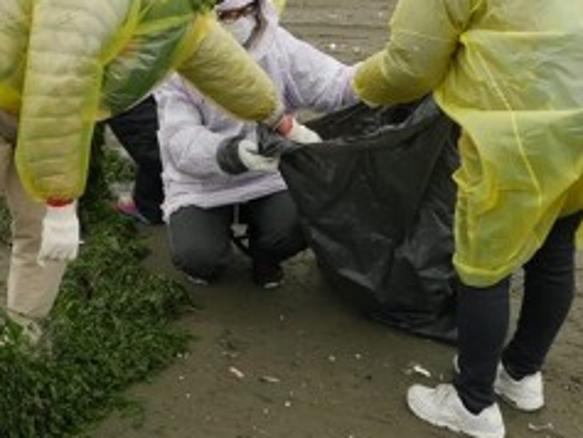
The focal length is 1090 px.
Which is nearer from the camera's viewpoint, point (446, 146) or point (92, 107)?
point (92, 107)

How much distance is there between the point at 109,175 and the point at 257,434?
71.7 inches

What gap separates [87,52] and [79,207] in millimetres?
1791

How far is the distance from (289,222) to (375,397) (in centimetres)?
68

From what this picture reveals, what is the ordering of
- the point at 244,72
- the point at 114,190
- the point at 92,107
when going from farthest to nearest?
1. the point at 114,190
2. the point at 244,72
3. the point at 92,107

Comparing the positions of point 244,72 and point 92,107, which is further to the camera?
point 244,72

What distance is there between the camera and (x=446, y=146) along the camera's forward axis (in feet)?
10.5

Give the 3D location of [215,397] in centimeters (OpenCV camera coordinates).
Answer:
(-23, 52, 325)

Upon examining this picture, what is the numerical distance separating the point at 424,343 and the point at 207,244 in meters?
0.76

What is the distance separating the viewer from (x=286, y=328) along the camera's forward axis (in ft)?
12.0

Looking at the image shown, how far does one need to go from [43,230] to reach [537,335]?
1384 millimetres

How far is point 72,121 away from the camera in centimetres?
249

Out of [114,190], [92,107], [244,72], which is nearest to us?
[92,107]

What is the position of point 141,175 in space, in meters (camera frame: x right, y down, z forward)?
(-0.60, -0.17, 4.34)

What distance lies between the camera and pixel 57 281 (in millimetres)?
3170

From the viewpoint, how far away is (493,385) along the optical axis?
3123 mm

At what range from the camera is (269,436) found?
3.09 m

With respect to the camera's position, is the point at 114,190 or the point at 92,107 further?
the point at 114,190

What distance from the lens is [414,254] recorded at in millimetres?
3446

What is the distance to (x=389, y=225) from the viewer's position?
3444mm

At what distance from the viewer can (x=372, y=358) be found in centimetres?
351

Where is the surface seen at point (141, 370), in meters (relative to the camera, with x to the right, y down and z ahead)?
(-0.45, 0.45, 3.28)

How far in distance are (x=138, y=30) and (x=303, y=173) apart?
1.01 metres
